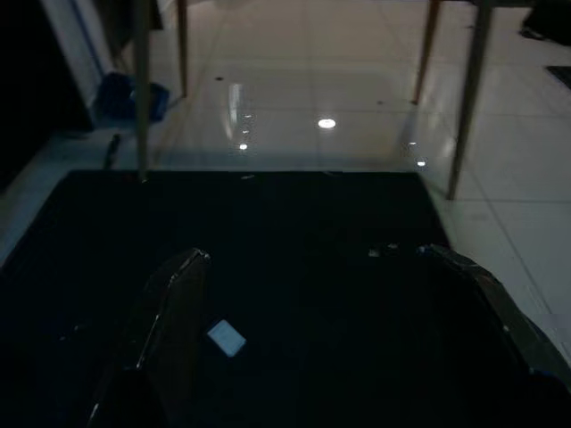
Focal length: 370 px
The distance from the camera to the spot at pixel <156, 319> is 7.6 cm.
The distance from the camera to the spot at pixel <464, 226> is 111.2 cm.
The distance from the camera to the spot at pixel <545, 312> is 93.0 cm.
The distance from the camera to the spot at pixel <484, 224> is 112.3 cm.
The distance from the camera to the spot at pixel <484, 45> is 91.5 cm.
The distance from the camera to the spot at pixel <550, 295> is 96.3 cm.
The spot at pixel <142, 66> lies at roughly 99.6 cm from the camera.
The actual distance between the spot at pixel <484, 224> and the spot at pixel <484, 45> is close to 50.7 cm.
